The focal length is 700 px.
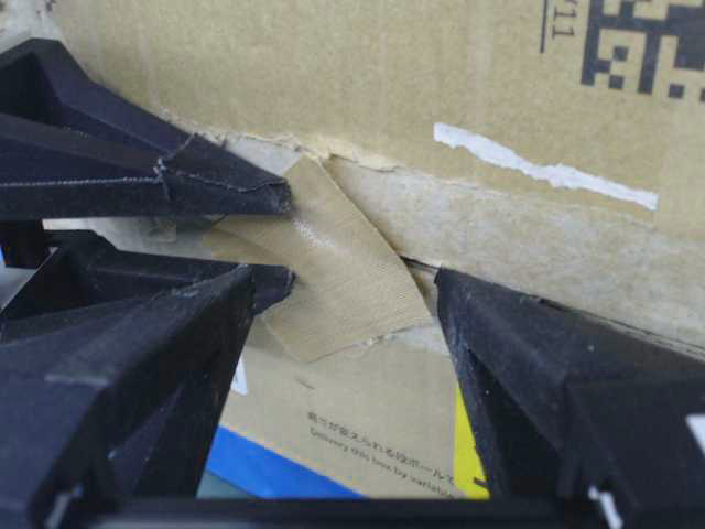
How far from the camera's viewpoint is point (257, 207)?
0.498 feet

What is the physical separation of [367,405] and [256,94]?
0.083m

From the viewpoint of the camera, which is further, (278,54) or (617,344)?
(278,54)

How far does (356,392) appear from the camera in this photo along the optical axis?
18.2 cm

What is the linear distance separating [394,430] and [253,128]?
0.277 ft

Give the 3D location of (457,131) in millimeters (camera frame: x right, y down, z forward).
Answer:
(22, -24, 133)

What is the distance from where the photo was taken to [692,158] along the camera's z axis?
11.1 centimetres

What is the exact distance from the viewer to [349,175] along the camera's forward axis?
0.496ft

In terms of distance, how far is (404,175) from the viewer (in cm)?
14.4

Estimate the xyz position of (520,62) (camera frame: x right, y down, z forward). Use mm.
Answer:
(31, -34, 119)

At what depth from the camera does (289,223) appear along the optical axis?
0.543 ft

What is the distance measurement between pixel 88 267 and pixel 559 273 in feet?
0.365

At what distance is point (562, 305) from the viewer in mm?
139

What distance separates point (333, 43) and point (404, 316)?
62mm

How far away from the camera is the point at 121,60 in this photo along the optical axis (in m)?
0.170

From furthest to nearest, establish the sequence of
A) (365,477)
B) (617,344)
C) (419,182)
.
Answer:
1. (365,477)
2. (419,182)
3. (617,344)

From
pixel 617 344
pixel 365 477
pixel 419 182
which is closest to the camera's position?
pixel 617 344

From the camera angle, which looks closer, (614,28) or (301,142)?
(614,28)

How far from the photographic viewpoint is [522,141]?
12.7 cm

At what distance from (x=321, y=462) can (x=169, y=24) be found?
12.7cm

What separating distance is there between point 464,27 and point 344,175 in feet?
0.142

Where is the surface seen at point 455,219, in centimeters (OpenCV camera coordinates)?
(2.3, -0.8, 14.3)
